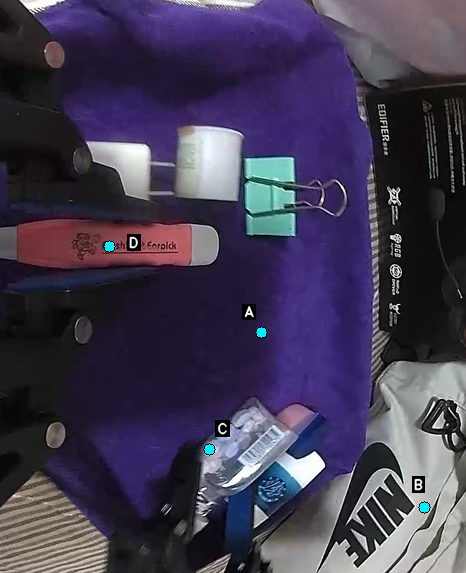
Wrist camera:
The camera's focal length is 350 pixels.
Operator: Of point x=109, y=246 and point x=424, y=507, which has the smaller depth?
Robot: point x=109, y=246
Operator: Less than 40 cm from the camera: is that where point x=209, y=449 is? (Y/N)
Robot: Y
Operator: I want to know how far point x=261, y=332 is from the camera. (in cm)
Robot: 21.0
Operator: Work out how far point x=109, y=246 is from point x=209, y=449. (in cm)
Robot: 15.0
